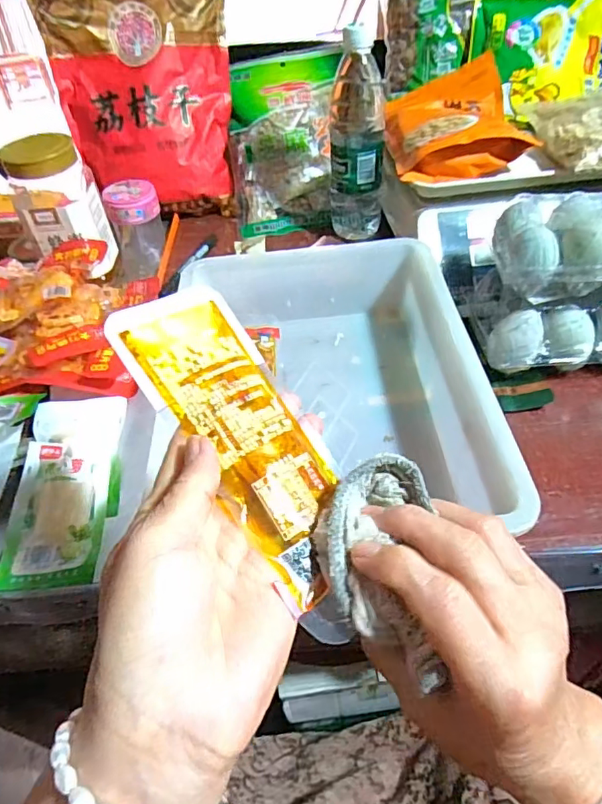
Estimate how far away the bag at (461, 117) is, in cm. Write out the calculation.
Edges: (385, 147), (502, 89)
Physical span ~ 14.7 cm
Apparent span = sqrt((502 - 385)**2 + (147 - 89)**2) = 131 px
Focal length ~ 520 px
Depth = focal length * physical span / apparent span = 520 * 14.7 / 131 = 58.4 cm
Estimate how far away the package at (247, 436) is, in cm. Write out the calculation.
Edges: (124, 308), (322, 597)
Physical span ~ 16.4 cm
Apparent span = sqrt((322 - 124)**2 + (597 - 308)**2) = 350 px
Depth = focal length * physical span / apparent span = 520 * 16.4 / 350 = 24.4 cm
